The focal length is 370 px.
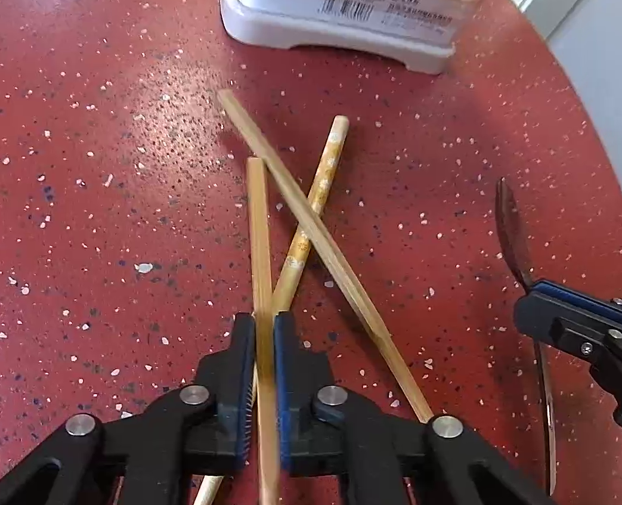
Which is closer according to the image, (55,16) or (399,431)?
(399,431)

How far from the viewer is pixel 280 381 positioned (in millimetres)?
88

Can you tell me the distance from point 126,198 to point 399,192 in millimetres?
126

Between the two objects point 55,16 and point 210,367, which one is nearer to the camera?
point 210,367

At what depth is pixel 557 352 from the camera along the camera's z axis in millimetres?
178

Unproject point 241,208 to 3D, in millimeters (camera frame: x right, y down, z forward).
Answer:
(-29, -18, 150)

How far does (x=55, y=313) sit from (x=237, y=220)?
0.083 meters

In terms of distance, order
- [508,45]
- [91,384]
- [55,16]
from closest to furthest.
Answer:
[91,384], [55,16], [508,45]

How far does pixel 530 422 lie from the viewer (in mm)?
158

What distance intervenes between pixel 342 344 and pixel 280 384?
6.0 centimetres

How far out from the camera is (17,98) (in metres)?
0.133

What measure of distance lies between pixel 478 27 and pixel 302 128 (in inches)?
10.06

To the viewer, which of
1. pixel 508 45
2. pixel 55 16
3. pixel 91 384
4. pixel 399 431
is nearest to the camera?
pixel 399 431

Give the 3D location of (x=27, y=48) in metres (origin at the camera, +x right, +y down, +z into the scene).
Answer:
(-0.164, -0.120, 0.143)

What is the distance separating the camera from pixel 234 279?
13.9 cm

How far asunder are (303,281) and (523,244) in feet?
0.331

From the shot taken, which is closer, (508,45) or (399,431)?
(399,431)

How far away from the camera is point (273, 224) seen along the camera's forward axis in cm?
15.2

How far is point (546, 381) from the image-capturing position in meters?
0.161

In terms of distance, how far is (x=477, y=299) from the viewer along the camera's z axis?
0.560 ft

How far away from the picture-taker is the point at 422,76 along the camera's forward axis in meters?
0.219

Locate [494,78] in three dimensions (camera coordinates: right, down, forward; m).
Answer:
(0.155, -0.137, 0.251)

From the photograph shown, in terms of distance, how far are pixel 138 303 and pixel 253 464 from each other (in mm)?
74
